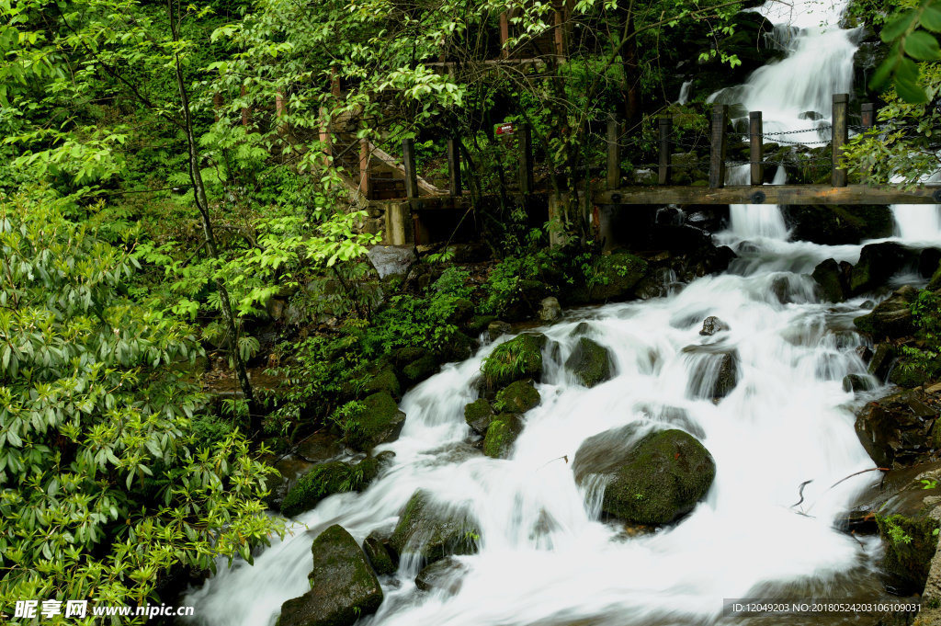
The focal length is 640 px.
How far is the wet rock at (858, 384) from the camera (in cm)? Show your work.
Opposite edges: (842, 383), (873, 383)
Actual size ≈ 34.6 cm
Size in the image = 873 - 842 = 31 px
Distance from the camera = focal length * actual size / size in the image = 640 * 34.6 / 31 = 714.3 cm
